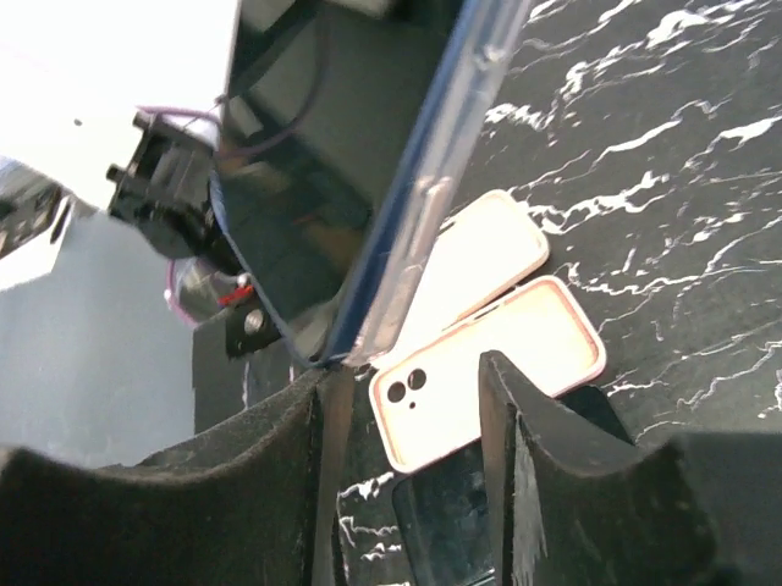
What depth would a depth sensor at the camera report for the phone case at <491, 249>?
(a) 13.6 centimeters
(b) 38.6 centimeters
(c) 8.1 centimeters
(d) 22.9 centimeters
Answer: b
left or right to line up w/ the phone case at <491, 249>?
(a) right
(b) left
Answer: a
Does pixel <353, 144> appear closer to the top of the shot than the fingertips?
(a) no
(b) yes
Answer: b
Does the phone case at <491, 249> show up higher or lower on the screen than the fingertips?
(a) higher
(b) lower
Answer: a
